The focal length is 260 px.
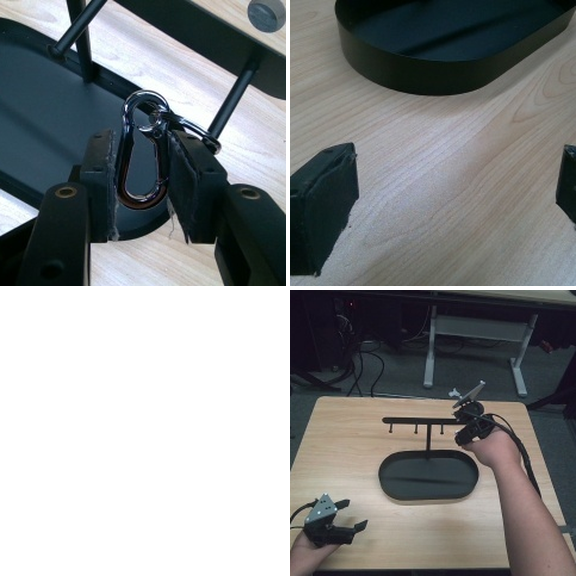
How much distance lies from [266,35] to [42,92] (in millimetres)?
275

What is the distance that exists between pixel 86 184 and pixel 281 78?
8.3 cm

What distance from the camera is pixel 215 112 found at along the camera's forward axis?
0.308 m

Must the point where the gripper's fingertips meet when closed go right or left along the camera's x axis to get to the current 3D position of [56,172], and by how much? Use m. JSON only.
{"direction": "left", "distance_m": 0.092}

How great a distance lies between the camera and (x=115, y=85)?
0.288m

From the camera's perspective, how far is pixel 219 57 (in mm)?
111

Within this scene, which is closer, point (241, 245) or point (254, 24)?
point (241, 245)

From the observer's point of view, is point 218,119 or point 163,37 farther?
point 163,37

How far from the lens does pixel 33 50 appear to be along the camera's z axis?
10.95 inches

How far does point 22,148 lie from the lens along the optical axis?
267mm

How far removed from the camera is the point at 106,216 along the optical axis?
0.261 feet

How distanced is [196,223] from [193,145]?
0.026 meters

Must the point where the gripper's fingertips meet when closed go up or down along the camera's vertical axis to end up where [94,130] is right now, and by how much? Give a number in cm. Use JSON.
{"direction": "up", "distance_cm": 2.2}

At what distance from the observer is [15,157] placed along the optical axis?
266 millimetres

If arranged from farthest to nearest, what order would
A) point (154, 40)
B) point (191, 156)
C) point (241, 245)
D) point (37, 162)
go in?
1. point (154, 40)
2. point (37, 162)
3. point (191, 156)
4. point (241, 245)

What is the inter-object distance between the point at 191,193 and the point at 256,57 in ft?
0.186

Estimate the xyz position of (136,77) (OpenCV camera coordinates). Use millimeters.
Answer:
(-8, -76, 298)

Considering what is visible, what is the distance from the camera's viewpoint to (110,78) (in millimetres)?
286

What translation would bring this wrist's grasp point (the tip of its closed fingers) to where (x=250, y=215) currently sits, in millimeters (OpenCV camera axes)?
(28, 9, -46)

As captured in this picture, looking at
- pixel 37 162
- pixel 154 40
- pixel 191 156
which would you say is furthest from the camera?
pixel 154 40

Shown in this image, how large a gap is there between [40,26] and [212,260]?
32.5 centimetres

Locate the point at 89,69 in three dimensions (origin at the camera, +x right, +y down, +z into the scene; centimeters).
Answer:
(-5.3, -7.3, 25.5)

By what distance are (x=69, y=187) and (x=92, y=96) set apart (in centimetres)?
22.3

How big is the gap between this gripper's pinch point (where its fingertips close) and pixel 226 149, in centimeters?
21.5

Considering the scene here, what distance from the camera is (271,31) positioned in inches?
12.88

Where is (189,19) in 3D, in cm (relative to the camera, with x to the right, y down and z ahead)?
(1.7, -4.6, 9.8)

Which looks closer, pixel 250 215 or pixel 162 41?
pixel 250 215
